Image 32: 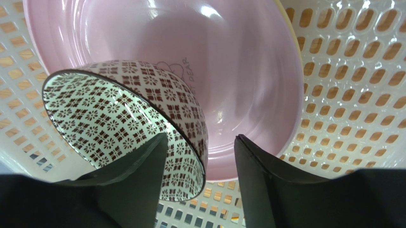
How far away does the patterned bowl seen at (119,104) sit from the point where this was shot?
Approximately 6.7 inches.
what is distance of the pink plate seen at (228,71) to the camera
Looks like 6.0 inches.
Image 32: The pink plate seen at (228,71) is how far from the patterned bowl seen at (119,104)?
About 3.7 inches apart.
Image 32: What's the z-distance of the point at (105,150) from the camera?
Estimated at 6.8 inches.
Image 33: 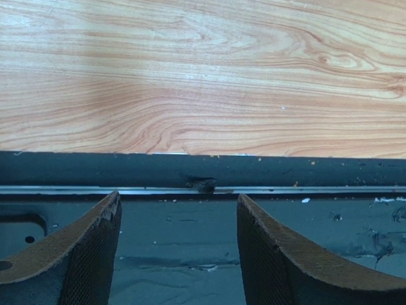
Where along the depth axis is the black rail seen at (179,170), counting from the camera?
Estimated at 10.6 inches.
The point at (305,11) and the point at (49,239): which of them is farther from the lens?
That's the point at (305,11).
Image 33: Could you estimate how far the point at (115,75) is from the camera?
Estimated at 8.4 inches.
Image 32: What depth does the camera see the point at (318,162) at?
7.2 inches or so.
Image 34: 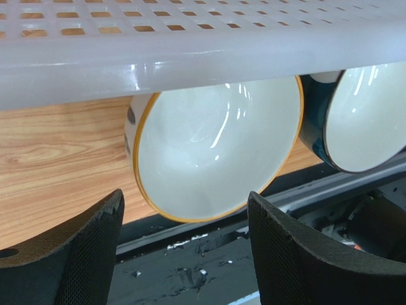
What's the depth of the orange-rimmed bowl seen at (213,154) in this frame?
Roughly 8.1 inches from the viewpoint.
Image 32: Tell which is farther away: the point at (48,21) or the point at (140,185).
Farther: the point at (48,21)
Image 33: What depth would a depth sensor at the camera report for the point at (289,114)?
Maybe 10.2 inches.
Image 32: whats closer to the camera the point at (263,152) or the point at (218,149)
I'd say the point at (263,152).
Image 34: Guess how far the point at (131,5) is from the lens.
Its depth is about 4.2 inches.
